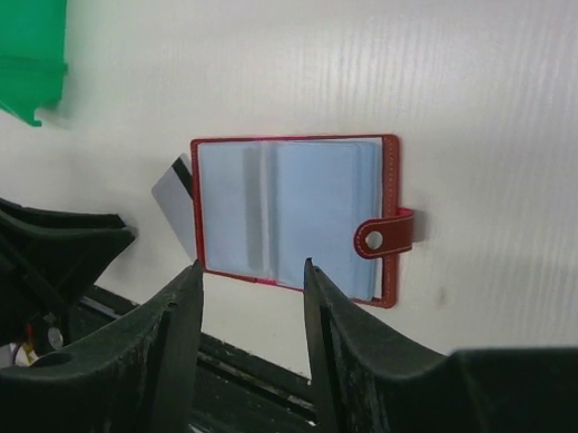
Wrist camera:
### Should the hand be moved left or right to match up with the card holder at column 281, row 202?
Right

